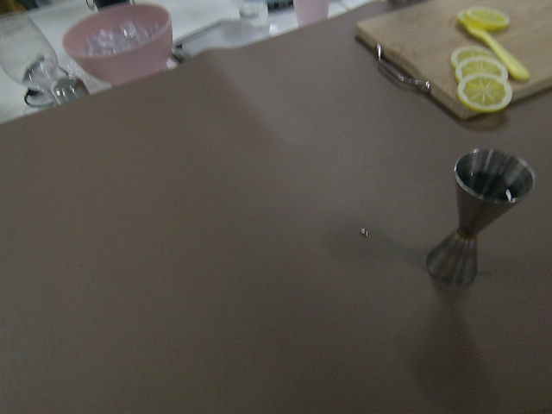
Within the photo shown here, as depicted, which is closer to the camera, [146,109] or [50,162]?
[50,162]

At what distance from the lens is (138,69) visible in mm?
530

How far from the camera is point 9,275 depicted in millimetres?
366

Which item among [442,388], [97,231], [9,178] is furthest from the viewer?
[9,178]

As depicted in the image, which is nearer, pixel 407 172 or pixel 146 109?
pixel 407 172

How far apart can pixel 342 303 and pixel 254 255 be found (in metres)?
0.09

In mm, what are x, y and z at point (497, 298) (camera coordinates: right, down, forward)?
(172, 70, 313)

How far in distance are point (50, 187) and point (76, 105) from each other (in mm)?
130

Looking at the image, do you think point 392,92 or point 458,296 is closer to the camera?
point 458,296

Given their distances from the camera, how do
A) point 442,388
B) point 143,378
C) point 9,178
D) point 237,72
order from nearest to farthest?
1. point 442,388
2. point 143,378
3. point 9,178
4. point 237,72

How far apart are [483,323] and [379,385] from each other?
93mm

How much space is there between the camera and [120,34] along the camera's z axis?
2.159 feet

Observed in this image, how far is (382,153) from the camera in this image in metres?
0.41

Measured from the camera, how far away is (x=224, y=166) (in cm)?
41.8

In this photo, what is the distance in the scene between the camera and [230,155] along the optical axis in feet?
1.40

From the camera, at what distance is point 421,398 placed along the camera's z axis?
27.8cm

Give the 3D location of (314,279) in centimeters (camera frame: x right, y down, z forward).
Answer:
(3.2, 5.9, 33.6)

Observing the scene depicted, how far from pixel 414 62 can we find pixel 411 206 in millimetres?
197

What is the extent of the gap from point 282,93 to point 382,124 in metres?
0.12

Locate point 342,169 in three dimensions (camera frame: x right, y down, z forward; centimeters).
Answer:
(6.6, -4.0, 40.1)

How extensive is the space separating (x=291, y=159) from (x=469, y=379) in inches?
9.81

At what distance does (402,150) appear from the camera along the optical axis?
408mm

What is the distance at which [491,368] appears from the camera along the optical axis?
0.28 m
